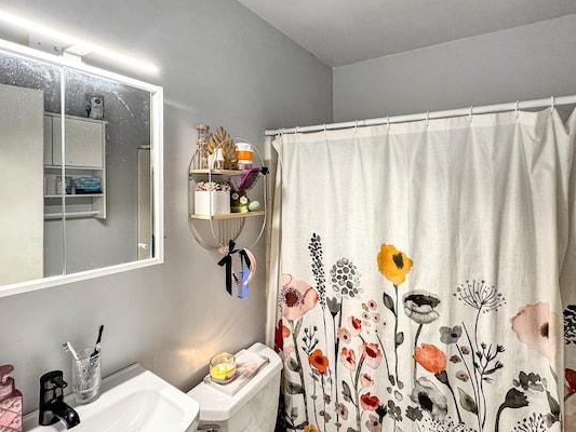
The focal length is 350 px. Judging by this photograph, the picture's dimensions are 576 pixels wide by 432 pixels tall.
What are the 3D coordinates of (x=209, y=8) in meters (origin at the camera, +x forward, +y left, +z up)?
(1.54, 0.34, 0.89)

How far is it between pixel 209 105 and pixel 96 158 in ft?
1.87

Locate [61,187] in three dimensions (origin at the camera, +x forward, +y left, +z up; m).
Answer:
(1.03, 0.66, 0.08)

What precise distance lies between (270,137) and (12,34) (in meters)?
1.12

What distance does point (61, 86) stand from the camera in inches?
40.4

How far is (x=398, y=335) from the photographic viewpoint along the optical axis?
5.03 ft

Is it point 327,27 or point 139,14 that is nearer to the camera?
point 139,14

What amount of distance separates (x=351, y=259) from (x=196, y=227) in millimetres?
731

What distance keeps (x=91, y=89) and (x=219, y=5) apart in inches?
31.2

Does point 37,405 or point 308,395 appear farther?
point 308,395

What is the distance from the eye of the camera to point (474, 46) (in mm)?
2076

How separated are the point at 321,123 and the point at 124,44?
4.74 ft

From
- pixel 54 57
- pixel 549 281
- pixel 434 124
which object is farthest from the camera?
pixel 434 124

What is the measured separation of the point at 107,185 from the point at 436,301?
52.4 inches

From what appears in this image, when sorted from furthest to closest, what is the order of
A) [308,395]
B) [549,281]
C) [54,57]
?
1. [308,395]
2. [549,281]
3. [54,57]

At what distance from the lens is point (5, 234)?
36.3 inches

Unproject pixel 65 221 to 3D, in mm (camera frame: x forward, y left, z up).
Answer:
(1040, 660, -19)

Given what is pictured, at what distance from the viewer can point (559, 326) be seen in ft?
3.96

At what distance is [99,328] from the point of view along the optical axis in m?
1.14

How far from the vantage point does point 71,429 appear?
37.8 inches

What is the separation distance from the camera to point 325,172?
66.9 inches

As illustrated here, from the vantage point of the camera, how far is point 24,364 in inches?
38.4
